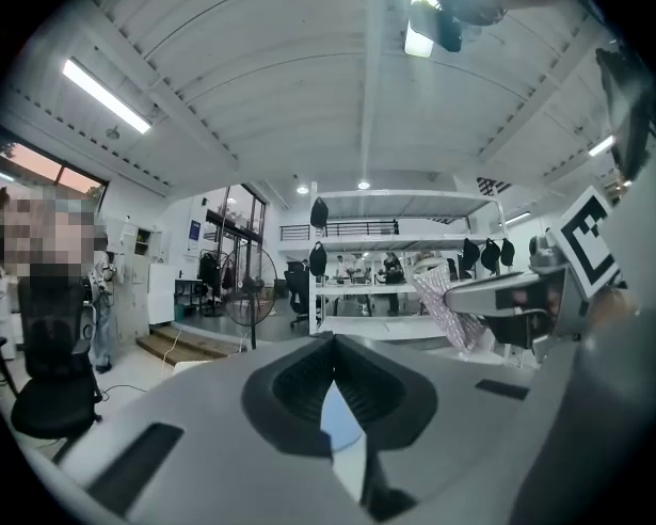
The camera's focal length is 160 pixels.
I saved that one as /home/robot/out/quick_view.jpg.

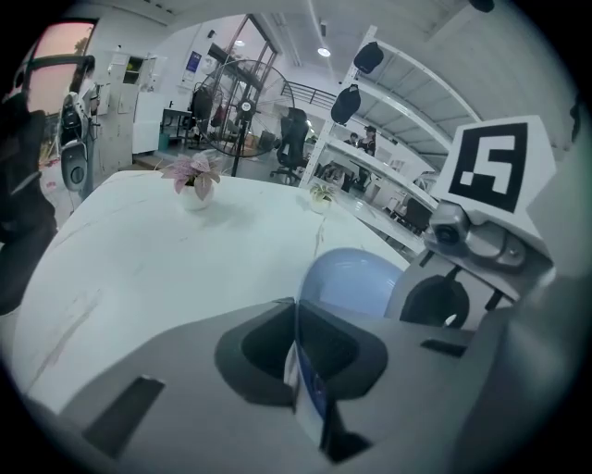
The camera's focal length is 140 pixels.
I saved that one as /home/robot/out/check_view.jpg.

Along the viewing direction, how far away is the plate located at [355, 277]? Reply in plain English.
Measured from the camera, the plate located at [355, 277] is 19.5cm away.
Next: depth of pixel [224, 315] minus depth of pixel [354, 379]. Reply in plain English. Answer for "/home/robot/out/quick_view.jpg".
Compared with pixel [354, 379], pixel [224, 315] is farther from the lens by 296.8cm.
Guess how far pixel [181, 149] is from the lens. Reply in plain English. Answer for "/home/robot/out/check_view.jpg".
Measured from the camera, pixel [181, 149] is 210.3cm away.
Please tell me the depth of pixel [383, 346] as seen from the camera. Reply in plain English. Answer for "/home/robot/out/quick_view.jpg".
Pixel [383, 346] has a depth from the camera of 8.9cm.
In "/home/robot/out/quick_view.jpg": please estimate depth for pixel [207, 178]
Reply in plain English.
The distance from the camera to pixel [207, 178] is 214.7cm.
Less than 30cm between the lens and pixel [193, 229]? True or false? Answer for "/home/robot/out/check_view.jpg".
true
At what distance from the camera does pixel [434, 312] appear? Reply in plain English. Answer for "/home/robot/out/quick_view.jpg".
From the lens, pixel [434, 312] is about 17.2cm away.
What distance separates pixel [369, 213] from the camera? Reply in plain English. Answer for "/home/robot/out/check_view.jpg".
The range from the camera to pixel [369, 213] is 108.0cm.
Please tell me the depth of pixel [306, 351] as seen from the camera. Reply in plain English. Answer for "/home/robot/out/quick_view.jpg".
The picture puts pixel [306, 351] at a depth of 8.3cm.
